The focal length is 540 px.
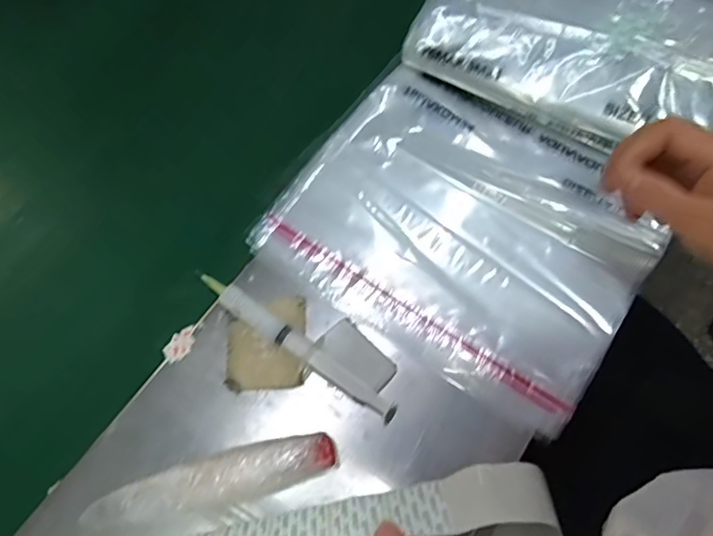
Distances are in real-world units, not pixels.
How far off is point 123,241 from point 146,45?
297 mm

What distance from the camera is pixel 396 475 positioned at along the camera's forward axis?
0.363 metres

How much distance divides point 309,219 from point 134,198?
535mm

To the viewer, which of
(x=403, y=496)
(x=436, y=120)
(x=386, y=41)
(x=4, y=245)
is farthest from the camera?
(x=4, y=245)

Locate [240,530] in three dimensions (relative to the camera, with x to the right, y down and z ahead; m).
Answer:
(-0.073, 0.166, 0.342)

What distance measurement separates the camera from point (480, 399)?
0.377 meters

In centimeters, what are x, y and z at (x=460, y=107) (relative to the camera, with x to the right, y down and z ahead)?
(9.0, -13.9, 46.9)

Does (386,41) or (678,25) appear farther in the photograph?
(386,41)

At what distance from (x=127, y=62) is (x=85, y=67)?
69 mm

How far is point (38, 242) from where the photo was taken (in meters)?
0.829

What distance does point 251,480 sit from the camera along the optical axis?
1.123 ft

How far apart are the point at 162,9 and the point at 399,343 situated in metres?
0.635

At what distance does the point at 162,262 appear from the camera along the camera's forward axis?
0.867 metres

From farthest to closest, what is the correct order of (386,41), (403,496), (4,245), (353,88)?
(4,245) → (353,88) → (386,41) → (403,496)

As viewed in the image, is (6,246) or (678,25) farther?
(6,246)

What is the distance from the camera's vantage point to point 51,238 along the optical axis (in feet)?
2.739

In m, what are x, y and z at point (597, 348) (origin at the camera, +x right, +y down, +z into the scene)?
(0.169, 0.056, 0.378)

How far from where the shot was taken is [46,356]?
79.9 cm

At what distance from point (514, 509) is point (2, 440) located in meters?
0.710

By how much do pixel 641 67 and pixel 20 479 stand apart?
860mm

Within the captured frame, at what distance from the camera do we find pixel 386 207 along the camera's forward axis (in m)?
0.432

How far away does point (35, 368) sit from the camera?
78.9 centimetres

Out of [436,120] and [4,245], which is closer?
[436,120]
